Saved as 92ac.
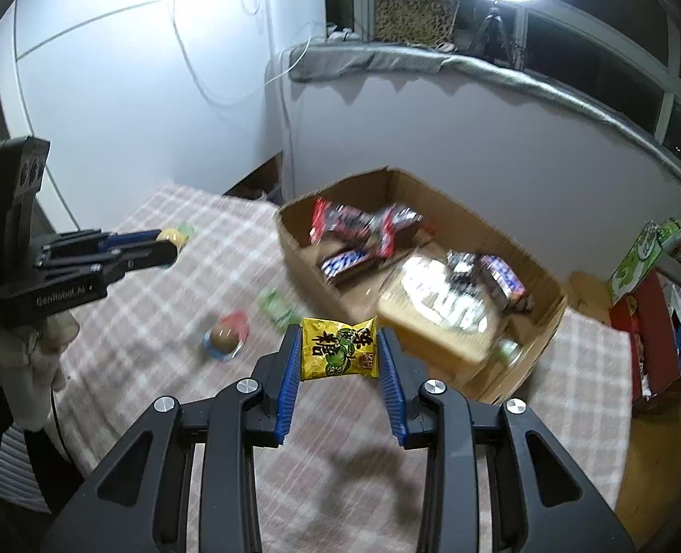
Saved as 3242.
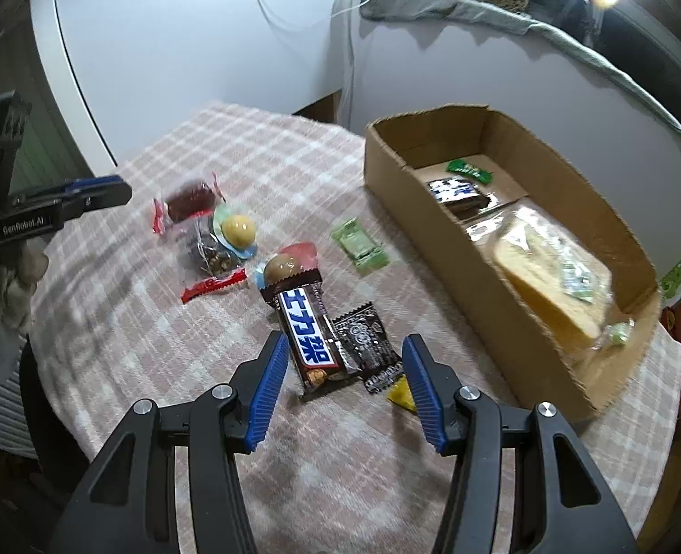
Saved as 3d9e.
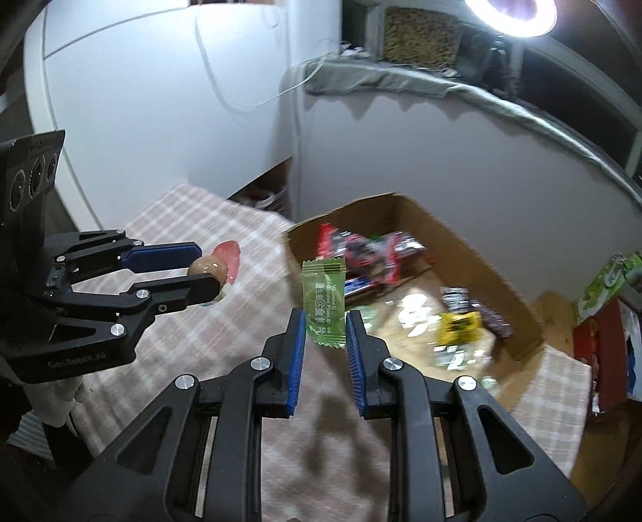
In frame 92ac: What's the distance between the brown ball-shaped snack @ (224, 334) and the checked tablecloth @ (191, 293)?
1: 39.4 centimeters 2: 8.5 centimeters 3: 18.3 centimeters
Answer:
2
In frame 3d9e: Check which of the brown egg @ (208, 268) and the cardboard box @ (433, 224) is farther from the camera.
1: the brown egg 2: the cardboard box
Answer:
2
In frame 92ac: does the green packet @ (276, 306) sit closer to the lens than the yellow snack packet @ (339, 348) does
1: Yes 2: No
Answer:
2
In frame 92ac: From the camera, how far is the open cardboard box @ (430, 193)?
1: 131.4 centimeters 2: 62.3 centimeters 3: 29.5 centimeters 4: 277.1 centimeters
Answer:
3
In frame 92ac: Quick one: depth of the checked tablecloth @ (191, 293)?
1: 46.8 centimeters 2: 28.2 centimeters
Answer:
2
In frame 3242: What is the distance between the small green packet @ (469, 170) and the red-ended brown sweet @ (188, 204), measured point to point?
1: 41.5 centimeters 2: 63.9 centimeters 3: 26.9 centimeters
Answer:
3
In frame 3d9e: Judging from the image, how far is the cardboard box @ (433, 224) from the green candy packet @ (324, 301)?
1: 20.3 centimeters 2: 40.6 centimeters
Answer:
1
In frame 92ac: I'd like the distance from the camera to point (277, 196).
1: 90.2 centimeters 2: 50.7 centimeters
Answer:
1
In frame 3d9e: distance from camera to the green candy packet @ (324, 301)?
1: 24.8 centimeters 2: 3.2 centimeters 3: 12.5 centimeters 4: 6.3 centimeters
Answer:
3
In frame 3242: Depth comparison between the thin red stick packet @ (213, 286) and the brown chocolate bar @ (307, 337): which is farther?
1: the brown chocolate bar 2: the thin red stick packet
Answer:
2
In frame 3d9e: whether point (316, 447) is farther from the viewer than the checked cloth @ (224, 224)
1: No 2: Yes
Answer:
1
